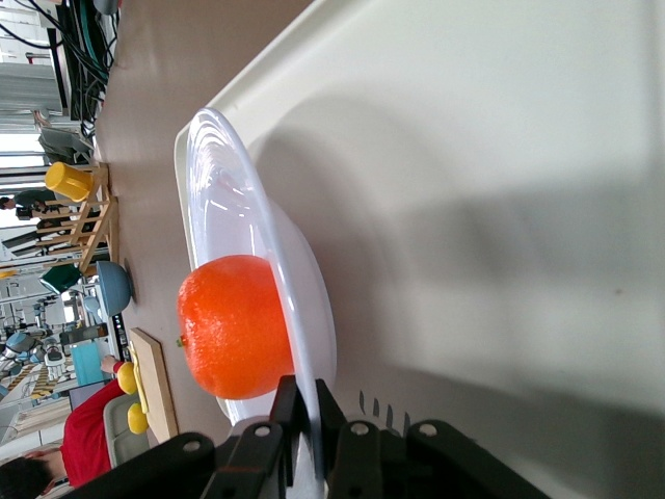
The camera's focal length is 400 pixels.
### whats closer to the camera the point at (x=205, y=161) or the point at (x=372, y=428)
the point at (x=372, y=428)

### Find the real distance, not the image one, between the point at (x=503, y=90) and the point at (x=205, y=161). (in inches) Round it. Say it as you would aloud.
seven inches

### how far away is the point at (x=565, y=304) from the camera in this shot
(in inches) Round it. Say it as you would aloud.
four inches

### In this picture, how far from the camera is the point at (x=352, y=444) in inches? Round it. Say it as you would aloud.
four inches

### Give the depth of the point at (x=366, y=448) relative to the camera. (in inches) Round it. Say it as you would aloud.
four inches

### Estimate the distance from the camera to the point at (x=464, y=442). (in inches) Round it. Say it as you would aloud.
four inches

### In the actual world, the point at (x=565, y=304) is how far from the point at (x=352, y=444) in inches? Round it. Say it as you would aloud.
three inches

